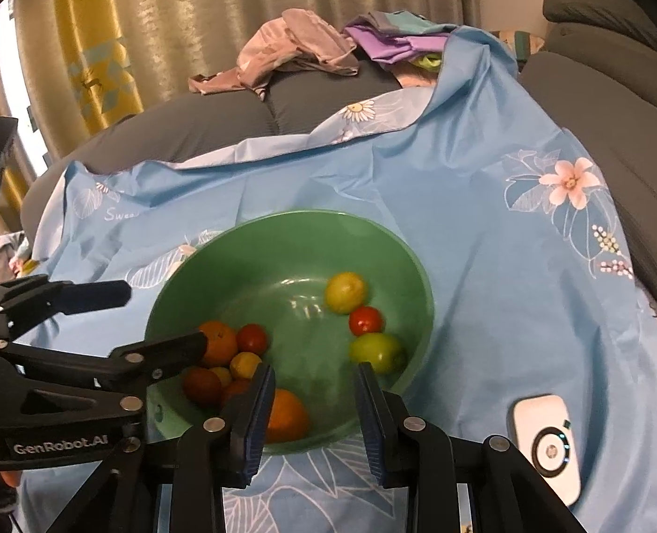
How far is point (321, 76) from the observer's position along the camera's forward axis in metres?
0.504

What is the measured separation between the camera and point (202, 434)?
64mm

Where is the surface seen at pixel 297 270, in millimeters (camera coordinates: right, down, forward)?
(-30, 3, 272)

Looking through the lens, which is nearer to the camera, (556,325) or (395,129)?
(556,325)

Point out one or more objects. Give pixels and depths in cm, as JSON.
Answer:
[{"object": "yellow-green fruit", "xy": [345, 292], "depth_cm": 24.1}, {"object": "small red tomato", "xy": [365, 320], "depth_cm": 22.7}, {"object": "green fruit", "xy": [377, 353], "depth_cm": 19.6}, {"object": "green bowl", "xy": [417, 275], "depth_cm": 19.7}]

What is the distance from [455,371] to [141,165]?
611 millimetres

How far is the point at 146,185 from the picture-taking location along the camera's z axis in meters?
0.485

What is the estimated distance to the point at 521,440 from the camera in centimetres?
14.5

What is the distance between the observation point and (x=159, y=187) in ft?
1.642

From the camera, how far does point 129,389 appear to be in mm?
76

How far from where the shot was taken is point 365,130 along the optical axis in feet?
1.601

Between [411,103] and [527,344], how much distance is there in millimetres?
445

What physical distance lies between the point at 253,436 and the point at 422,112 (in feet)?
1.731

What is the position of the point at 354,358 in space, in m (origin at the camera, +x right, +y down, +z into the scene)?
(0.020, 0.068, 0.208)

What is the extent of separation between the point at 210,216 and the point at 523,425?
0.471 metres

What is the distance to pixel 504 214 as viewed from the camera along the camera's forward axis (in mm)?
372

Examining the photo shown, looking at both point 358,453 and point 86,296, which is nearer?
point 86,296

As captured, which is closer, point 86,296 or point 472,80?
point 86,296
